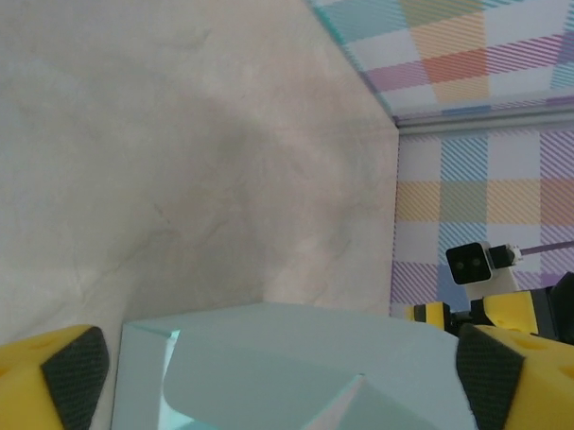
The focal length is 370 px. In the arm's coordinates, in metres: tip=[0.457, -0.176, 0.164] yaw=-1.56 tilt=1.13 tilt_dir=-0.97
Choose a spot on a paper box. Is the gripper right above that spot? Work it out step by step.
Paper box: pixel (264, 366)
Spot straight below the gripper: (2, 297)
Offset right in the picture ≈ 0.049 m
Offset up in the picture ≈ -0.027 m
Picture right, in the arm's axes = (cos(yaw), sin(yaw)) = (cos(-1.56), sin(-1.56)) = (0.011, -1.000)
Picture up, in the arm's axes = (-sin(yaw), cos(yaw)) = (1.000, 0.011)
Move = offset right × picture right + offset up × picture up = 0.049 × (0.011, -1.000) + (-0.027) × (1.000, 0.011) = (-0.026, -0.049) m
New position = tip + move = (0.457, -0.176) + (-0.026, -0.049) = (0.431, -0.225) m
Length of the move = √((-0.026)² + (-0.049)²) = 0.055 m
Lined up (within 0.02 m)? 0.055 ≥ 0.02, so no
